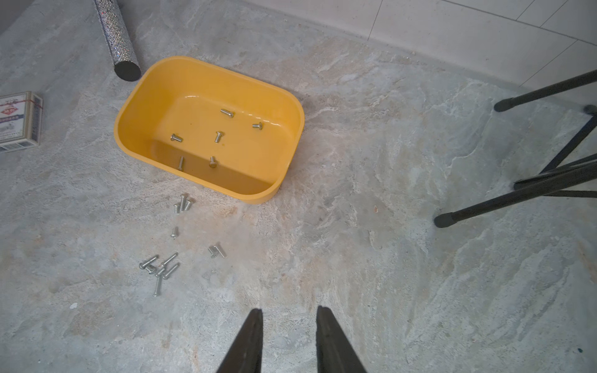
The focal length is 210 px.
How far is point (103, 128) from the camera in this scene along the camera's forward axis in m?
0.363

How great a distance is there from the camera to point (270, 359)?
270 mm

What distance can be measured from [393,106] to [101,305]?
1.768ft

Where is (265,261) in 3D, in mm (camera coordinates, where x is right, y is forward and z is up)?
(-35, 303, -87)

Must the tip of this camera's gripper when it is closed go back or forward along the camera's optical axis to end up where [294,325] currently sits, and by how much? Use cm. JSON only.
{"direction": "forward", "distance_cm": 18.6}

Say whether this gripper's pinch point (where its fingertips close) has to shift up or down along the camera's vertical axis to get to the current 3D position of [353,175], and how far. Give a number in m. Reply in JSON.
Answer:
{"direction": "up", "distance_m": 0.083}

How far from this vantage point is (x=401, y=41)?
0.419 metres

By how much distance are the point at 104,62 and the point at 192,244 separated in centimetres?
38.4

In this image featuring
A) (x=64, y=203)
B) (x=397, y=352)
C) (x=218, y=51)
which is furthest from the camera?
(x=218, y=51)

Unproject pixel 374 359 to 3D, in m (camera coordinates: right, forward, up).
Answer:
(0.111, 0.272, -0.196)

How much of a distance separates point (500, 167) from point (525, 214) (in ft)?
0.254

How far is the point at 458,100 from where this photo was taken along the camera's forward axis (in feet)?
1.254

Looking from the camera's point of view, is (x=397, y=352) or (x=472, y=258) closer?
(x=397, y=352)

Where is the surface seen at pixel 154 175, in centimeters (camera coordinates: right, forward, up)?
(-21.8, 33.8, 3.3)

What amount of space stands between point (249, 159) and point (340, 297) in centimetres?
23.7

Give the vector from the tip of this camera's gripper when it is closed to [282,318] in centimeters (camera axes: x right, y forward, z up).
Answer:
(-1.0, 18.8, -10.2)

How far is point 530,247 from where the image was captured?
0.313m

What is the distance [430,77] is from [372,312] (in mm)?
403

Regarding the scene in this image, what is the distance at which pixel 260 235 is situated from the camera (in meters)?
0.314

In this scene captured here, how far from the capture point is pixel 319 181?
337 mm

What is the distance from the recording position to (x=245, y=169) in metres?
0.339

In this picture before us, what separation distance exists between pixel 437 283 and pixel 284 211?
0.783ft

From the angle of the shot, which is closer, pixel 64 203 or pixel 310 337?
pixel 310 337

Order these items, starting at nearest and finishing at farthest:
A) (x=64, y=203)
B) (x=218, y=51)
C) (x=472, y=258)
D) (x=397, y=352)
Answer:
(x=397, y=352)
(x=472, y=258)
(x=64, y=203)
(x=218, y=51)

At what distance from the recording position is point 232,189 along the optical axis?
0.329 meters

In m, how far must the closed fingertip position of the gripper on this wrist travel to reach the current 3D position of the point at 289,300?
0.211

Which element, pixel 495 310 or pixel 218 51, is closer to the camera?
pixel 495 310
